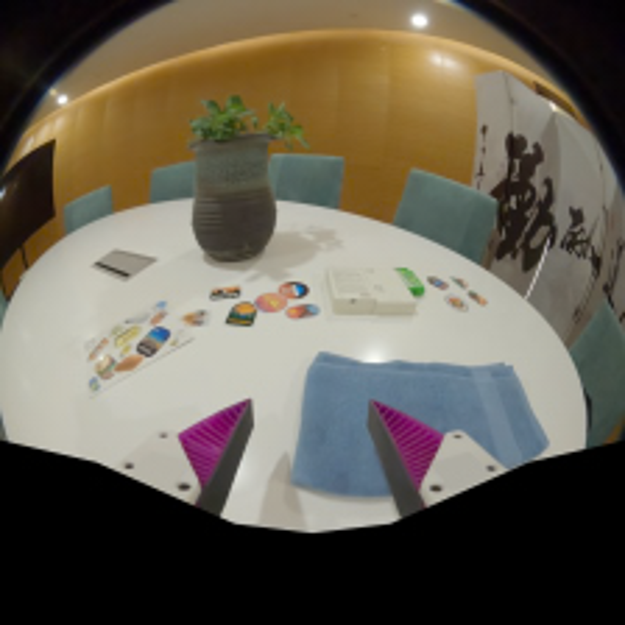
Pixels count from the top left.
depth from camera for point (478, 339)
[meters] A rough figure will do. 0.38 m
I want to know how far point (330, 115) is from the camera. [meters] A rough figure will do. 1.93 m
What distance separates point (405, 266) from point (355, 185), in meters? A rough figure will do. 2.14 m
